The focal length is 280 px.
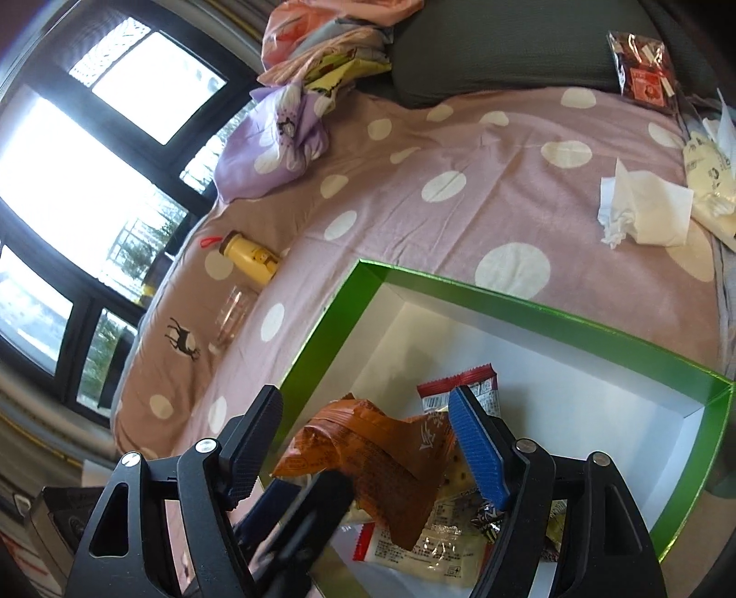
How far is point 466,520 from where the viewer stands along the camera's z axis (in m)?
0.134

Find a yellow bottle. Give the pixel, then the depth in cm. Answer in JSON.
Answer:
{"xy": [250, 260], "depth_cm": 55.5}

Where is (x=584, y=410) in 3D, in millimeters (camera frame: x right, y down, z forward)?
(136, 60, 131)

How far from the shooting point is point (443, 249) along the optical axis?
295 mm

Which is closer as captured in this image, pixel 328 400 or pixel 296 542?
pixel 296 542

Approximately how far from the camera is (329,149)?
57.9cm

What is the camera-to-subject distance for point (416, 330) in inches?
10.17

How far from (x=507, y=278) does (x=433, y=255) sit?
96 mm

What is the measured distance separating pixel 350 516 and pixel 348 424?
0.085 m

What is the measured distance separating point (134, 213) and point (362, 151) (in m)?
1.111

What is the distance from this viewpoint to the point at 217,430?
1.418 feet

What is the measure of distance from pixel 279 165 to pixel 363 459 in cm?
54.4

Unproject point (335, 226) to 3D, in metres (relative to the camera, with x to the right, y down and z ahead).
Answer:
(-0.055, -0.155, 0.482)

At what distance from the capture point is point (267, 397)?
10.0 centimetres

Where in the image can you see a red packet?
(644, 69)

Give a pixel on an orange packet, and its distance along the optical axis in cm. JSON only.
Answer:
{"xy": [368, 455], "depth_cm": 11.6}

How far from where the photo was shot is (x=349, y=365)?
0.267 metres

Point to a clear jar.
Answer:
(230, 317)

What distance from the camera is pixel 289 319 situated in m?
0.427

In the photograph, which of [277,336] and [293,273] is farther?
[293,273]

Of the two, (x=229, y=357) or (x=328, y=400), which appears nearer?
(x=328, y=400)
